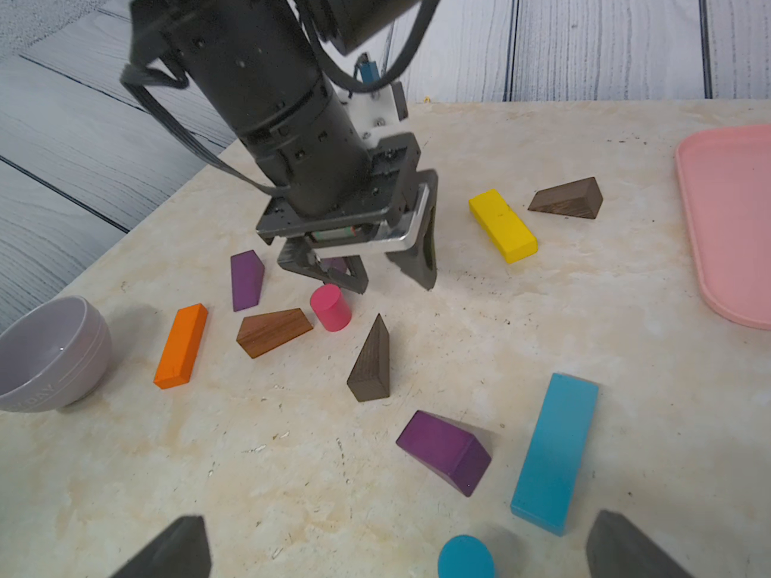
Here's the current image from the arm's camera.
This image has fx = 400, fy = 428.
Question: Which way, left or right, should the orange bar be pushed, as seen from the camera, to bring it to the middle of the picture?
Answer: right

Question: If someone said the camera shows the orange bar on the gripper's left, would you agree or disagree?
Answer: agree

